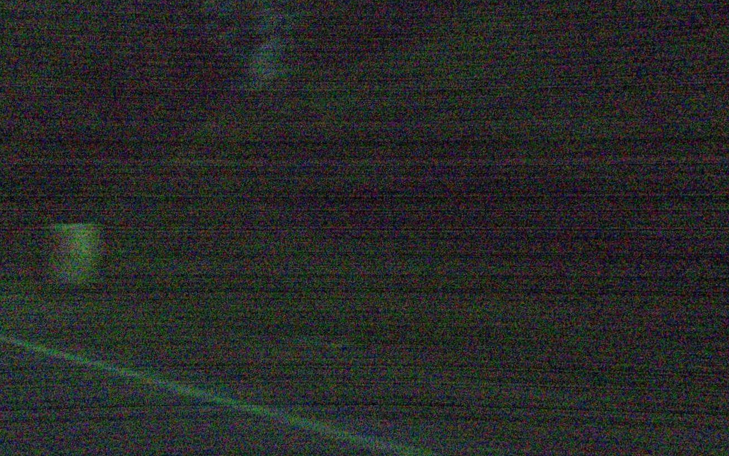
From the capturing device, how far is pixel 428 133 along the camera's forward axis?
778cm

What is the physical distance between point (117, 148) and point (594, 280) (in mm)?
16768

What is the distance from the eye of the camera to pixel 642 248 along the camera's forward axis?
7.43 meters

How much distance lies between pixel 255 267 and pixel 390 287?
248 cm

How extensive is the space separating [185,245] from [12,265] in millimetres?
6648

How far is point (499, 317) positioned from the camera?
6932 mm

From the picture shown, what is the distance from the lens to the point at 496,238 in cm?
851

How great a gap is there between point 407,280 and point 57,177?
16325 mm

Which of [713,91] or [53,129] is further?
[53,129]

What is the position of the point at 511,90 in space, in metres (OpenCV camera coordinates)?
(1.69, -1.55, 6.62)

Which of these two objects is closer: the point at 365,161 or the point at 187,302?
the point at 365,161

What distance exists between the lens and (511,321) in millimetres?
6874

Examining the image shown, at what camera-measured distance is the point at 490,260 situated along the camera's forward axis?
7.94 m

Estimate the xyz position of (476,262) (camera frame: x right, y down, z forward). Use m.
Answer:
(1.41, 0.42, 7.30)

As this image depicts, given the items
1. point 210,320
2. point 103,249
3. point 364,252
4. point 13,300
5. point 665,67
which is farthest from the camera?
point 103,249

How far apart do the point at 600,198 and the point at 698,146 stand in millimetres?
1003

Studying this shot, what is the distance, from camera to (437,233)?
8392 millimetres

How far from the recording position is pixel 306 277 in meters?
8.46

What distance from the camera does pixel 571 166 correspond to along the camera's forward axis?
638 cm

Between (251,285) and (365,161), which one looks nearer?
(365,161)

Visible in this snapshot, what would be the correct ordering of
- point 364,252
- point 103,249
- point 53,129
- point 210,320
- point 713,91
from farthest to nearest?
1. point 53,129
2. point 103,249
3. point 364,252
4. point 210,320
5. point 713,91

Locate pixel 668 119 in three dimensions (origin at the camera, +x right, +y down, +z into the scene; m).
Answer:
(3.09, -1.07, 6.04)

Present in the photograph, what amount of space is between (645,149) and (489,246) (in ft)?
8.79
